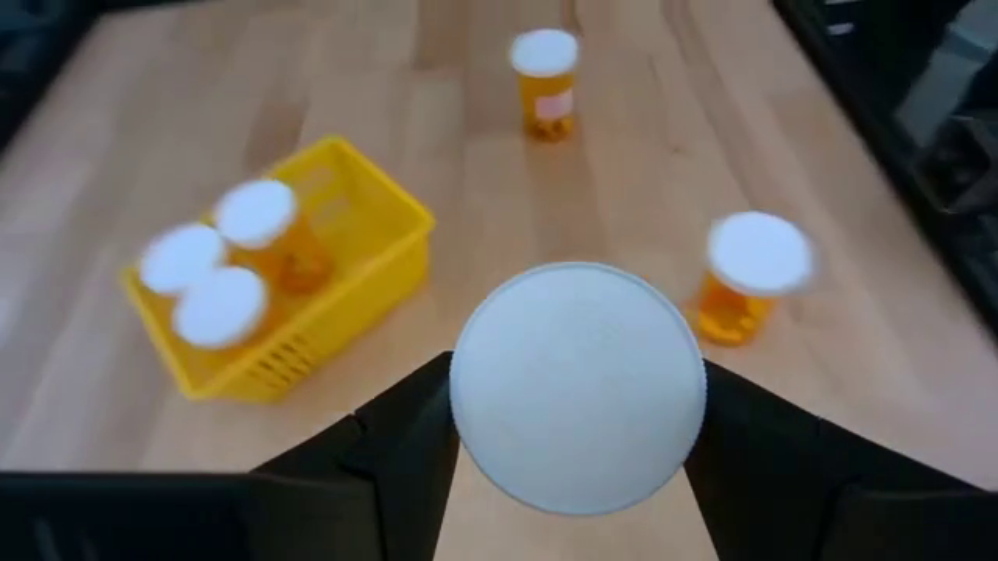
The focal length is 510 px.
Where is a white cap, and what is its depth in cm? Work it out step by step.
Pixel: (580, 379)
Opposite edges: (451, 388), (705, 388)
Size in the image = 705 - 451 = 254 px
Actual size: about 4.3 cm
Distance from the camera = focal length * actual size / size in the image = 510 * 4.3 / 254 = 8.6 cm
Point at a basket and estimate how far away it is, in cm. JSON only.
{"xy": [371, 223], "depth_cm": 35.1}
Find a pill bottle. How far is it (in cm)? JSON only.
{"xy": [760, 256], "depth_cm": 22.9}
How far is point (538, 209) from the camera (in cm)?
34.6
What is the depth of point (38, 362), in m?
0.325
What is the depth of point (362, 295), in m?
0.274
